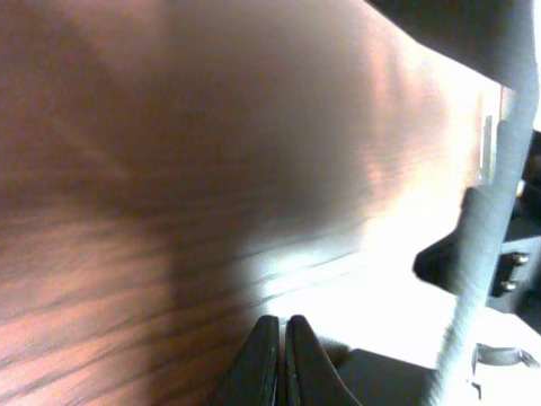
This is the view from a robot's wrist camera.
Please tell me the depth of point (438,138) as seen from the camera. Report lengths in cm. Point (438,138) sits 51.4 centimetres from the camera.
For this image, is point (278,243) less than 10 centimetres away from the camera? No.
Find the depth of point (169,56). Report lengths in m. From the lens, point (169,56) is about 0.144 metres away.
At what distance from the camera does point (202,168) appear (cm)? The distance between the lens and point (202,168) is 16.1 centimetres.
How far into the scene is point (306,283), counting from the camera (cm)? The z-distance from the camera to point (306,283) is 23.8 centimetres.
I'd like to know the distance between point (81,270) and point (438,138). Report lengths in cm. Going straight from point (81,270) to point (438,138) covers 50.8 centimetres.
